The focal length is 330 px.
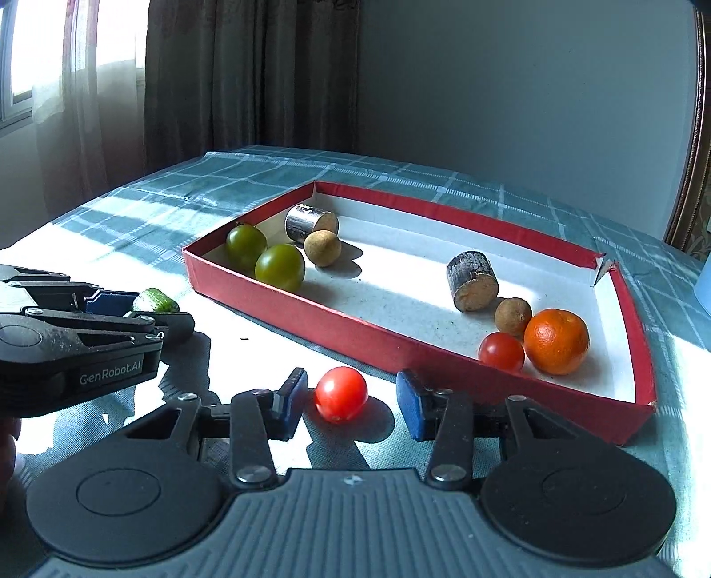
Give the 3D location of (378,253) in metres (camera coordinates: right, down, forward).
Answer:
(0.023, -0.038, 0.286)

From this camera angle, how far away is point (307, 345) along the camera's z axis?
19.5cm

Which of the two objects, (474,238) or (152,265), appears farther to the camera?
(474,238)

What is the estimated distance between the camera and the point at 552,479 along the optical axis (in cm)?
4.8

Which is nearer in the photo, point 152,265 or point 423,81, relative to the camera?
point 152,265

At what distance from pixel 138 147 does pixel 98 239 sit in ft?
1.889

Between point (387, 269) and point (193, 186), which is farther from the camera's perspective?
point (193, 186)

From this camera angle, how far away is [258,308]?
19.9cm

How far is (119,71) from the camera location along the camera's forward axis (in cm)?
56.6

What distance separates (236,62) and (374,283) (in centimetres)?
87.9

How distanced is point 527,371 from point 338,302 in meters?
0.133

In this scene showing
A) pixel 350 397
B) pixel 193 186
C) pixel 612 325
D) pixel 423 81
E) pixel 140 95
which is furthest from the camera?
pixel 423 81

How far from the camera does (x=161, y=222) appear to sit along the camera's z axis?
1.088 ft

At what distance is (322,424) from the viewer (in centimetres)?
15.1

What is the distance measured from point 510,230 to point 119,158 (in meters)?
0.925

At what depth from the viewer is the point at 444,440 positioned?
0.068 metres

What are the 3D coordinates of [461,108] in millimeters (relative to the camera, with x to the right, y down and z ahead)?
(373, -647, 969)

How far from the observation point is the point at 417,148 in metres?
1.150

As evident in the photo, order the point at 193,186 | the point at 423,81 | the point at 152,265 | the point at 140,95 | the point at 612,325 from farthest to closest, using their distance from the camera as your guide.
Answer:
the point at 423,81 > the point at 140,95 > the point at 193,186 > the point at 152,265 > the point at 612,325

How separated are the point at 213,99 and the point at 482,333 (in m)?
0.959

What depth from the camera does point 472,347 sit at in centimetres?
20.0

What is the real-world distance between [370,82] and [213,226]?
113.4cm

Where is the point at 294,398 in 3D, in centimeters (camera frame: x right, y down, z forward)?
(-2.0, 3.5, 10.9)
